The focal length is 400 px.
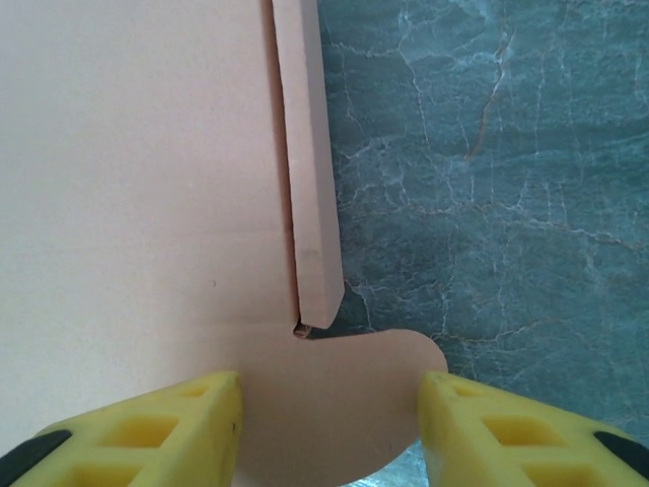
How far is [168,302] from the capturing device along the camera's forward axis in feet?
0.344

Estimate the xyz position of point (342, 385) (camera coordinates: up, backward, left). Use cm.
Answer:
(-3.5, -9.6, -0.3)

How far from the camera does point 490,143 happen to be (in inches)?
4.86

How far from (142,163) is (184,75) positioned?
0.085 ft

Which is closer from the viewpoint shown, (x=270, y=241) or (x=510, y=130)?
(x=270, y=241)

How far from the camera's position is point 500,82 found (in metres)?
0.124

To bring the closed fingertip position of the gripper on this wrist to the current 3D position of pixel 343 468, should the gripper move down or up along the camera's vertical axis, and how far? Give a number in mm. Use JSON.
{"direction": "down", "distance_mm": 21}

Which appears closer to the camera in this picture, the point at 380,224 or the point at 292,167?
the point at 292,167

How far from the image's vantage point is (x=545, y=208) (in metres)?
0.120

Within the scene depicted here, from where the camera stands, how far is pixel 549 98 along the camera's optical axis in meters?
0.121

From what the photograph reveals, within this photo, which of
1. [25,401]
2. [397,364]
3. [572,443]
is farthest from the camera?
[25,401]

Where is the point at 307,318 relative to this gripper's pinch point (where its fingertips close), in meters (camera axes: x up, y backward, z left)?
(0.016, -0.004, 0.005)

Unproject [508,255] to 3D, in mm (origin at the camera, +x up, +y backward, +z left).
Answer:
(-5, -121, -55)

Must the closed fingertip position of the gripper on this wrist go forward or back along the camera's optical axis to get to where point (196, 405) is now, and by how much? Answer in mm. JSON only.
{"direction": "back", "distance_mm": 21}

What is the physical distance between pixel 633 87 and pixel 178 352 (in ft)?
0.494

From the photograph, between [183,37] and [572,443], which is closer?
[572,443]

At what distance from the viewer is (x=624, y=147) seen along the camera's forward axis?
4.58 inches

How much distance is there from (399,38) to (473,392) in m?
0.111

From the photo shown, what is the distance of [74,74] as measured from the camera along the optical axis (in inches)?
4.36

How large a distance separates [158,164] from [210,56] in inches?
1.23

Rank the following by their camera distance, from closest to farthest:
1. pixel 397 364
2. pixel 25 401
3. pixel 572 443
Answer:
pixel 572 443, pixel 397 364, pixel 25 401

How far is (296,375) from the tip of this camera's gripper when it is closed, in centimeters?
1.0

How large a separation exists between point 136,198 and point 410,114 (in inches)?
3.42

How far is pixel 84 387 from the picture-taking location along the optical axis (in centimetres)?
11.1

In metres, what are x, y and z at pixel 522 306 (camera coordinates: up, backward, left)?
(-0.020, -0.119, -0.059)

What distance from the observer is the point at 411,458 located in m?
0.123
